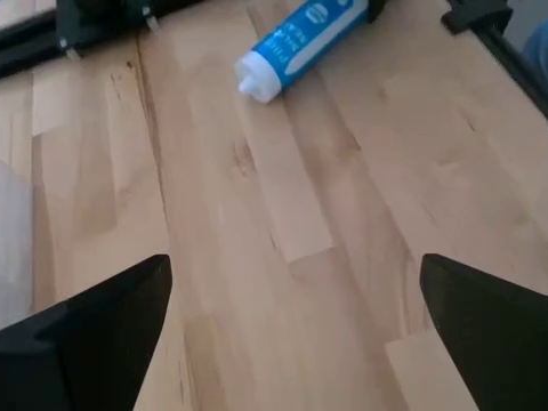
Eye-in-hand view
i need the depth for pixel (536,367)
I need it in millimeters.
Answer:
68 mm
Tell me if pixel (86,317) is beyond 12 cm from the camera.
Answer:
no
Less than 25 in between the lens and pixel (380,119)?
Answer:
yes
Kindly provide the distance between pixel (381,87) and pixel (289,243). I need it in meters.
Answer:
0.178 m
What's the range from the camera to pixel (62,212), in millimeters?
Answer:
358 mm
